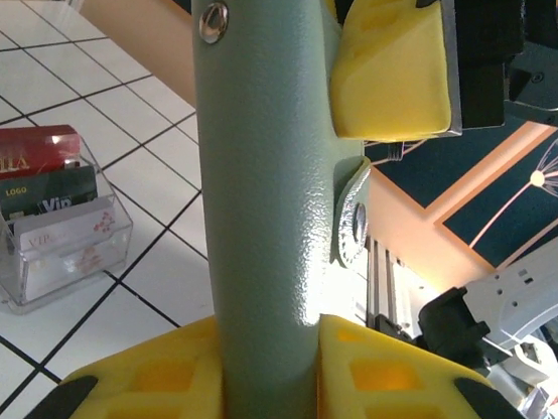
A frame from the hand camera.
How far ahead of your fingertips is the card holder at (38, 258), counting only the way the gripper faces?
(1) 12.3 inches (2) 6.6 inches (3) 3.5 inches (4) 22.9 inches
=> 2
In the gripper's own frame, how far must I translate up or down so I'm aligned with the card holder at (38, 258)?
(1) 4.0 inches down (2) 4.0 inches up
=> 1
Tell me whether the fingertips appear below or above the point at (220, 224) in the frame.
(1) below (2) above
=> 1
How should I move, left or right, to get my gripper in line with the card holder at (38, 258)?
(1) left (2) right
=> 1
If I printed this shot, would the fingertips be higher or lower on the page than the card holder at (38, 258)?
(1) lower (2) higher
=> 1
